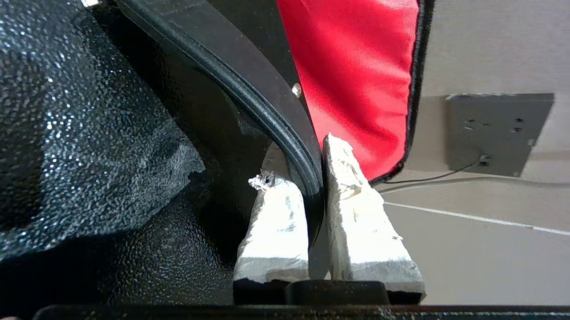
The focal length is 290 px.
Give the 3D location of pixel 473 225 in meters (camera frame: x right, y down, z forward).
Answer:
(0.396, 0.130, 0.610)

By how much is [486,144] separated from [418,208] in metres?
0.326

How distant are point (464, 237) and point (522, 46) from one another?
0.480m

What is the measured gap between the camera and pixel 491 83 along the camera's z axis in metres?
0.283

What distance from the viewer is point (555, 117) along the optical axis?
0.971 feet

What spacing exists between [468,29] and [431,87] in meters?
0.076

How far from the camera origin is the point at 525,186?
43.3 centimetres

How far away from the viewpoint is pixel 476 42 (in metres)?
0.250

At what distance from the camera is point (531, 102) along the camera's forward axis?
28.4 centimetres

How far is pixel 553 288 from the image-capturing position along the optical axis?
51.0 cm

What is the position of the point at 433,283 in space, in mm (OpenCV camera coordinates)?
(299, 246, 588)

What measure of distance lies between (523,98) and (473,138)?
8.0 centimetres

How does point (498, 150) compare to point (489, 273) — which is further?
point (489, 273)

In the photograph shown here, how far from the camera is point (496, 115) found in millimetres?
312

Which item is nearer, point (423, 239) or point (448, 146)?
point (448, 146)

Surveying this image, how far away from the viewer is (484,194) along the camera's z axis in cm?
50.0

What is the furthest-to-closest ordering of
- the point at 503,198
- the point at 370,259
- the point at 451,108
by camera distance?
1. the point at 503,198
2. the point at 451,108
3. the point at 370,259

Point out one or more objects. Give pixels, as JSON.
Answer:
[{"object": "flat black case", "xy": [250, 84]}]
